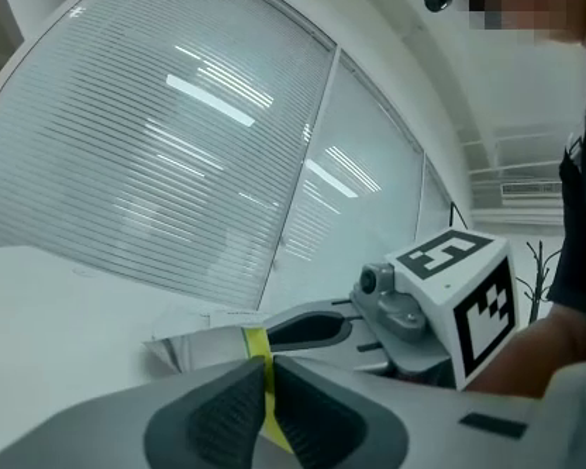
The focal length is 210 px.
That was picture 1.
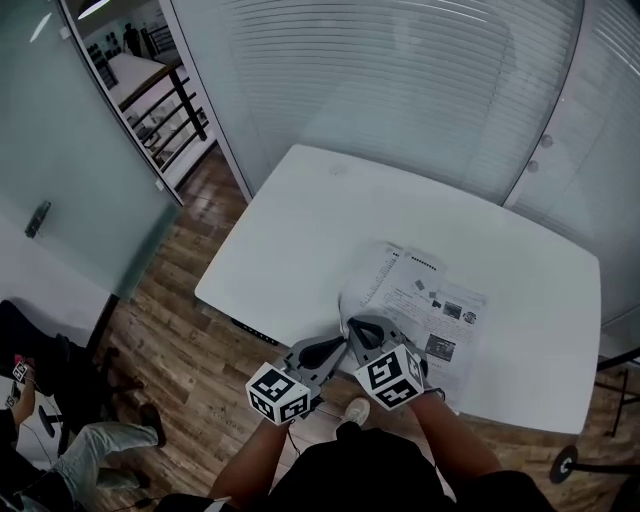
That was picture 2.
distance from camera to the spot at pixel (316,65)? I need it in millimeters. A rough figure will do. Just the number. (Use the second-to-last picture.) 923
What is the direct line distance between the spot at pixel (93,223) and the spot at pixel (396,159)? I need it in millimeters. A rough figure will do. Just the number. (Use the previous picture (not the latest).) 1560
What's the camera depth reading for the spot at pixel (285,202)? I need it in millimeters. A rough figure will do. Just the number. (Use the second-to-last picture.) 797
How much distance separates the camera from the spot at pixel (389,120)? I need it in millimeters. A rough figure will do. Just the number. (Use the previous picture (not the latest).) 1300
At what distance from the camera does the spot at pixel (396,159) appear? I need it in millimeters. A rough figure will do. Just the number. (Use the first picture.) 1313
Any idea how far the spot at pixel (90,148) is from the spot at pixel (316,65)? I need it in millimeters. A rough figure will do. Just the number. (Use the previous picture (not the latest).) 1031
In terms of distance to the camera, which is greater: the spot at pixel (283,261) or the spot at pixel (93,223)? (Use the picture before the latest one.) spot at pixel (283,261)
